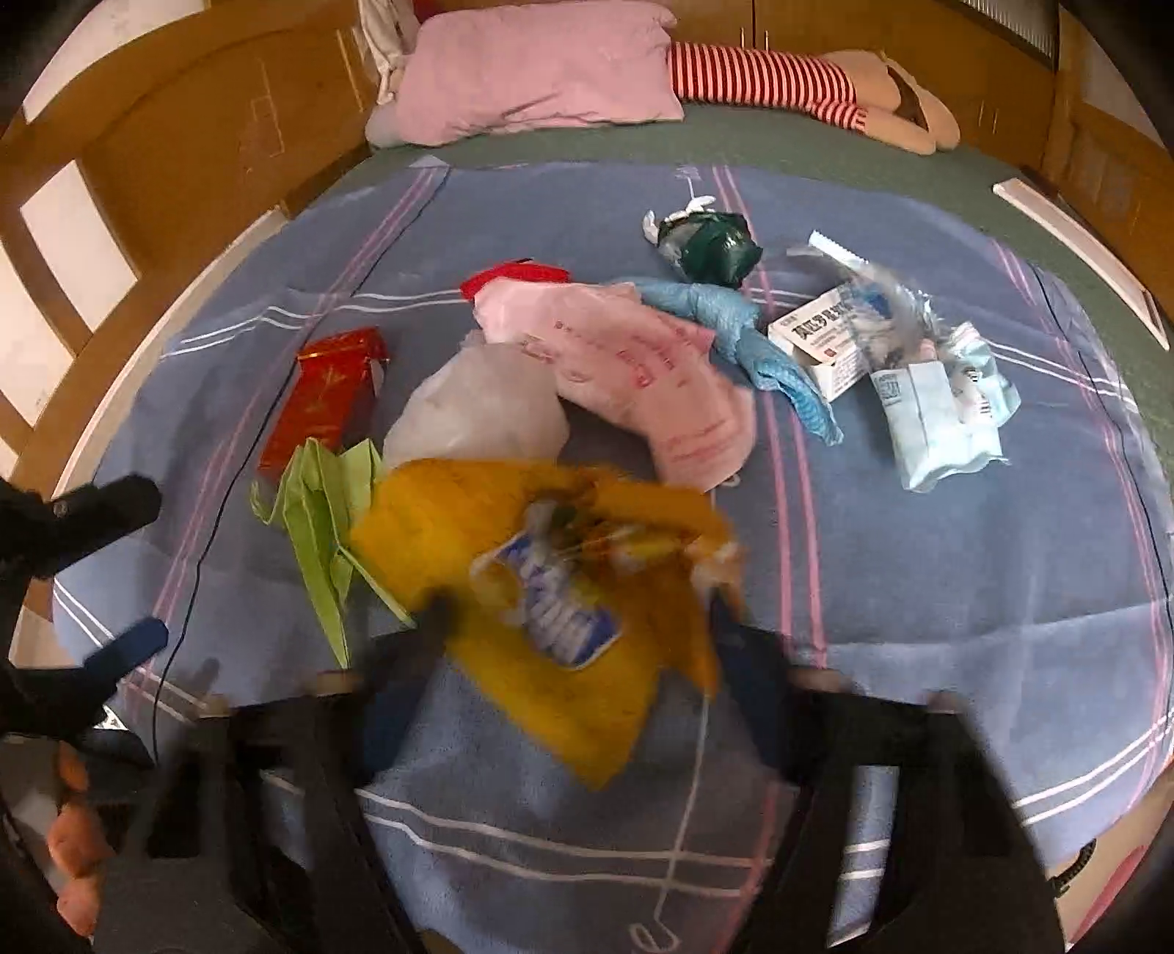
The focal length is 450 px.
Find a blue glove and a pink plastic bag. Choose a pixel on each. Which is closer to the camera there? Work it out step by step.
Blue glove: at (734, 315), depth ≈ 21.9 cm
Pink plastic bag: at (660, 366), depth ≈ 18.1 cm
Depths: 18.1 < 21.9
Closer: pink plastic bag
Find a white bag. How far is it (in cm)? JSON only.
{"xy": [478, 404], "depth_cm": 15.7}
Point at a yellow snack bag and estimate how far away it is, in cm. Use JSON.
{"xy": [557, 573], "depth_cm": 12.6}
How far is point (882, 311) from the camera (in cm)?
18.8
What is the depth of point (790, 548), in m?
0.173
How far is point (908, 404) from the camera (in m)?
0.164
